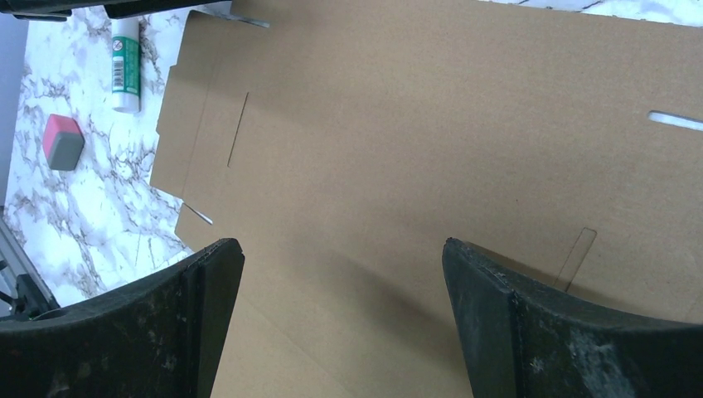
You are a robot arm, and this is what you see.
(1) Tapping the pink eraser on its right edge sends it which way, away from the centre or toward the centre of the image?
Solution: away from the centre
(2) To centre the pink eraser in the next shot, should the wrist yaw right or left?
Solution: left
